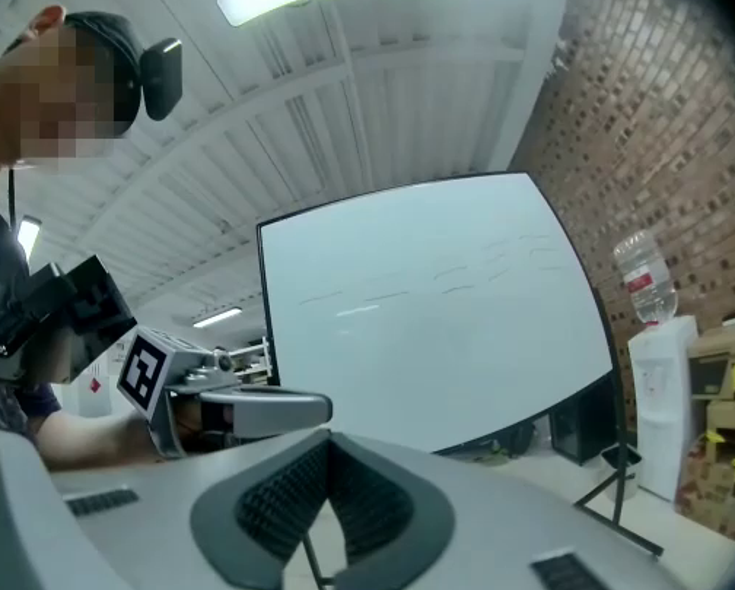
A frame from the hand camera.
camera to the surface at [458, 322] distance pls
=> 64.1 centimetres
camera to the surface at [433, 225] distance pls
=> 74.2 centimetres
camera to the surface at [201, 314] distance pls
=> 337.7 centimetres
camera to the surface at [359, 197] distance pls
=> 78.5 centimetres
camera to the surface at [253, 291] distance pls
=> 347.8 centimetres
camera to the surface at [480, 314] distance pls
=> 64.7 centimetres
Depth of the surface at [489, 395] from the viewer?
=> 57.5 centimetres
